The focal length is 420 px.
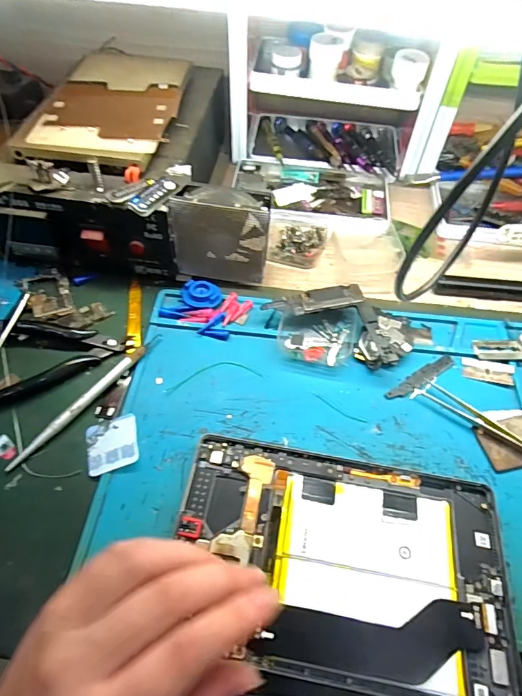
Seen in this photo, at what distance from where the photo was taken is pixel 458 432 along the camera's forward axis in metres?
0.320

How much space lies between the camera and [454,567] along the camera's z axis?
0.868ft

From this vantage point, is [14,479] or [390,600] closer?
[390,600]

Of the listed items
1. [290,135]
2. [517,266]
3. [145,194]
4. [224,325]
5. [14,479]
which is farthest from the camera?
[290,135]

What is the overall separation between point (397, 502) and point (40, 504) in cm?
23.9

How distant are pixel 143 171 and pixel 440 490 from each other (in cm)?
33.0

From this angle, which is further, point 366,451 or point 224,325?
point 224,325

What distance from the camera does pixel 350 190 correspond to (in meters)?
0.485

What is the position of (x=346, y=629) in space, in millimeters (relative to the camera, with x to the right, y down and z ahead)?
(49, 162, 244)

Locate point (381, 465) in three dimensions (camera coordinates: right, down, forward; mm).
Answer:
(85, 83, 301)

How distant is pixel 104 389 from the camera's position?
12.84 inches

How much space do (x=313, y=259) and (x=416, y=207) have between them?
0.153 m

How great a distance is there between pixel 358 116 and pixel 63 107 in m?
0.370

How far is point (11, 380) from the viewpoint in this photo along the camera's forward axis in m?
0.333

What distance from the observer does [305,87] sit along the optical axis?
448 mm

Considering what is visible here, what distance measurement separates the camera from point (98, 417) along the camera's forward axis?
0.319 m

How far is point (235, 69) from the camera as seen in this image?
428 millimetres

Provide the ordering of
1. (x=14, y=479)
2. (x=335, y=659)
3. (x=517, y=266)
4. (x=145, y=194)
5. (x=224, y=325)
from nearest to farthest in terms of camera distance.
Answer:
(x=335, y=659) < (x=14, y=479) < (x=145, y=194) < (x=224, y=325) < (x=517, y=266)

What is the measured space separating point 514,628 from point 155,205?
36.1cm

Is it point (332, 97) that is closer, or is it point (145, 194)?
point (145, 194)

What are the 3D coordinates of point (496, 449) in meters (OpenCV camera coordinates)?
(0.173, 0.075, 0.311)

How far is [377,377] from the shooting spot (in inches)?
13.60

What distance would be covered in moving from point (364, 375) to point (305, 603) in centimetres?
17.0
